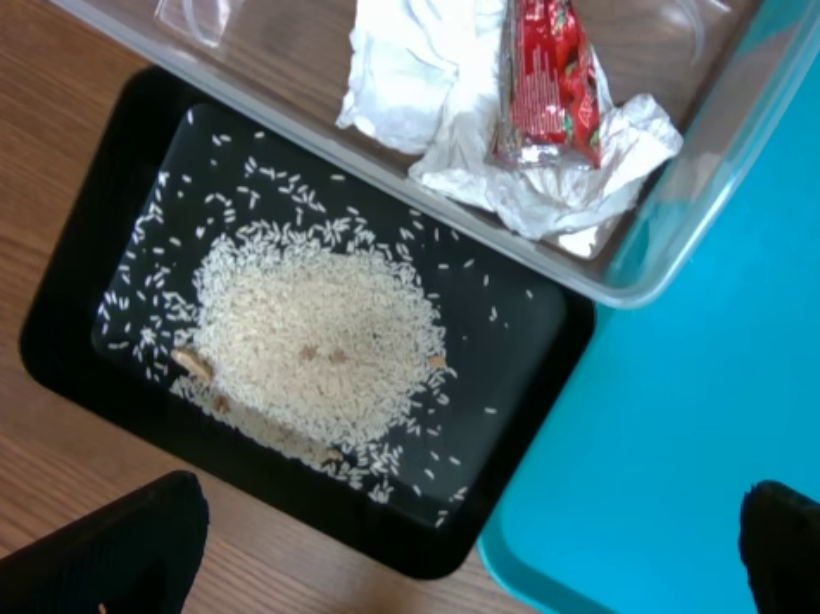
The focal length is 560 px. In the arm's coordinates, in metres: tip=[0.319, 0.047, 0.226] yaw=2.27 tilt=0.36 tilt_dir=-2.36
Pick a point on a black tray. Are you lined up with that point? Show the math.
Black tray: pixel (97, 380)
Spot straight below the gripper: (487, 326)
Offset right in the image ≈ -0.228 m
Offset up in the image ≈ -0.035 m
Image right, in the arm's axes = (cos(yaw), sin(yaw)) = (cos(2.27), sin(2.27)) = (-0.644, 0.765)
Image up, in the arm's axes = (-sin(yaw), cos(yaw)) = (-0.765, -0.644)
Move = offset right * image right + offset up * image up = -0.228 * (-0.644, 0.765) + (-0.035) * (-0.765, -0.644) = (0.174, -0.152) m
New position = tip + move = (0.319, 0.047) + (0.174, -0.152) = (0.493, -0.105) m
Distance to move = sqrt(0.174^2 + (-0.152)^2) = 0.231 m
Lined up (within 0.02 m)? 0.231 >= 0.02, so no
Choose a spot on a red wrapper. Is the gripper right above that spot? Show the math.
Red wrapper: pixel (549, 119)
Spot straight below the gripper: (487, 326)
Offset right in the image ≈ 0.029 m
Offset up in the image ≈ 0.105 m
Image right, in the arm's axes = (cos(yaw), sin(yaw)) = (cos(2.27), sin(2.27)) = (-0.644, 0.765)
Image up, in the arm's axes = (-sin(yaw), cos(yaw)) = (-0.765, -0.644)
Move = offset right * image right + offset up * image up = 0.029 * (-0.644, 0.765) + 0.105 * (-0.765, -0.644) = (-0.099, -0.045) m
New position = tip + move = (0.319, 0.047) + (-0.099, -0.045) = (0.220, 0.002) m
Distance to move = sqrt((-0.099)^2 + (-0.045)^2) = 0.109 m
Lined up (within 0.02 m)? 0.109 >= 0.02, so no
